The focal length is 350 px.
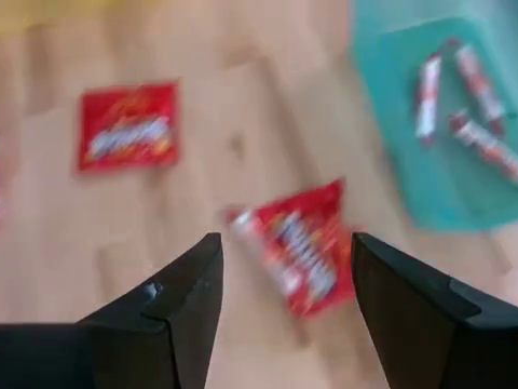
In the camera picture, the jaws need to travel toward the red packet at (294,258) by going down.
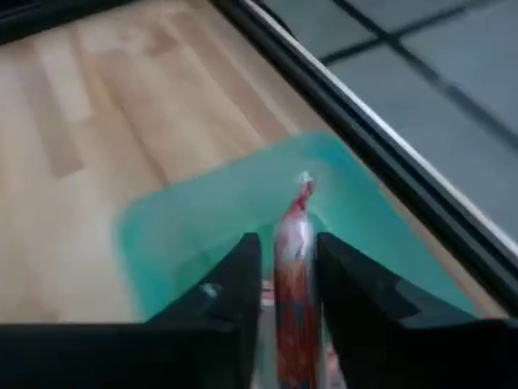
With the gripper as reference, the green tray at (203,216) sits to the left.
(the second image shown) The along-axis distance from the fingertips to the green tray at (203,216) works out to 3.6in.
